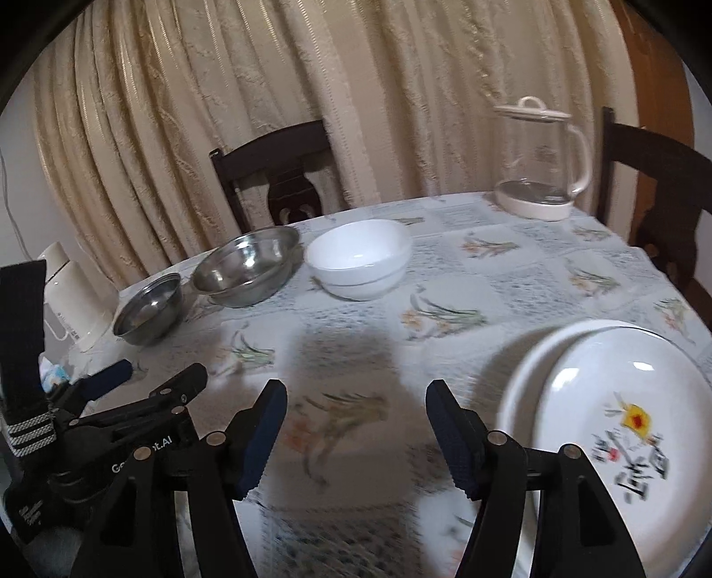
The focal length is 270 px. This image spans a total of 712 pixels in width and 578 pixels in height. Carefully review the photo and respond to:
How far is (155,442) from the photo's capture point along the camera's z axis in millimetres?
87

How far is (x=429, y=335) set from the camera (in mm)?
231

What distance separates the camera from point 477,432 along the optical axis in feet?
0.250

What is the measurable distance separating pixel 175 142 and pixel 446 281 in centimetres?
86.3

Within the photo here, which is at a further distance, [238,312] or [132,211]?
[132,211]

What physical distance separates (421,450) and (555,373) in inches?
3.76

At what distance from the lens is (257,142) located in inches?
23.72

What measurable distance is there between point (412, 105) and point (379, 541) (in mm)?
761

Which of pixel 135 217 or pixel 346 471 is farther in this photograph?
pixel 135 217

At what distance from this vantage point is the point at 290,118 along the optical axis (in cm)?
58.7

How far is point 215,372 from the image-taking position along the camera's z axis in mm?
253

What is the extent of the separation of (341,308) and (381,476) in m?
0.178

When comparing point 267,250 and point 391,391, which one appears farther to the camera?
point 267,250

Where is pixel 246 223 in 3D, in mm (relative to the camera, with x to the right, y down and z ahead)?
(-340, -273, 754)

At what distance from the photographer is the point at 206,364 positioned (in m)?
0.265

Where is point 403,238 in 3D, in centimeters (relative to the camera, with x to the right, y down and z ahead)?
(4.8, -7.8, 28.0)

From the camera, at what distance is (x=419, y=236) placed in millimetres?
373
